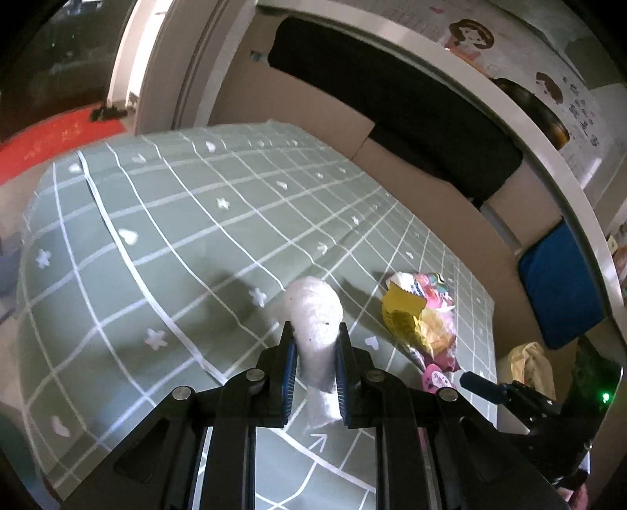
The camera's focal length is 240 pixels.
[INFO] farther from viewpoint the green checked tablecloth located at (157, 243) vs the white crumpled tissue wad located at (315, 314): the green checked tablecloth
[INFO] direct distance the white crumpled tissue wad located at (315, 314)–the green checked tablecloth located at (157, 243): 0.125 metres
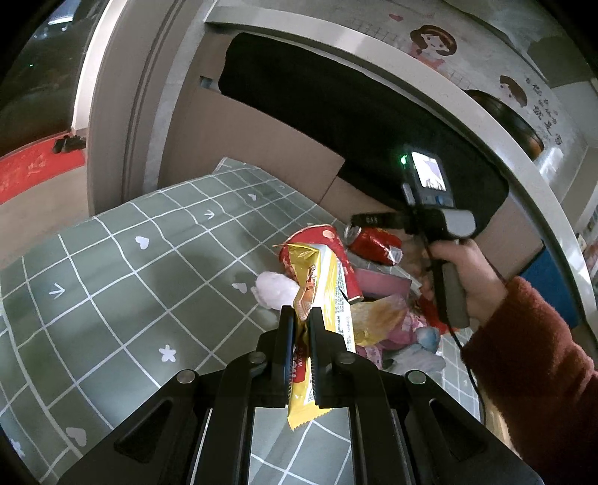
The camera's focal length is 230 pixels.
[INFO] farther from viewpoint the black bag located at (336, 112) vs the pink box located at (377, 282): the black bag
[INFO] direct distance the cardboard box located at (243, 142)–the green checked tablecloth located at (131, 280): 0.408 metres
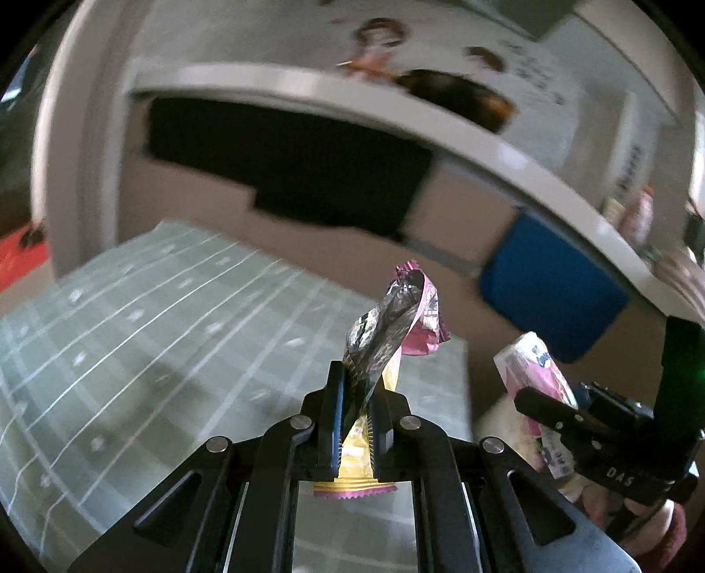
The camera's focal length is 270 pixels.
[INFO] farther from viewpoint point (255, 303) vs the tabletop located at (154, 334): point (255, 303)
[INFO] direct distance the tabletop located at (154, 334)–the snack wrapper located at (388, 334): 0.273 metres
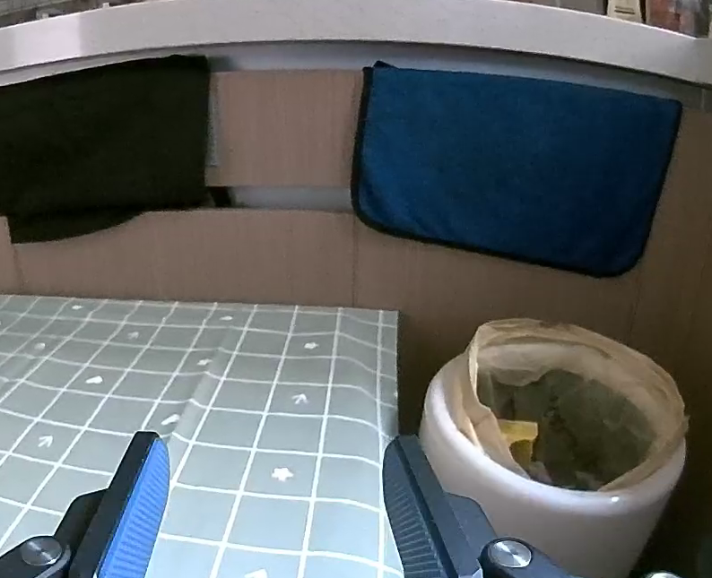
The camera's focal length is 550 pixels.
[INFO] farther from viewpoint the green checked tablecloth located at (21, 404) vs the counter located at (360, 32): the counter
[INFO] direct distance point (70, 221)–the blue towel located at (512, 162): 0.513 metres
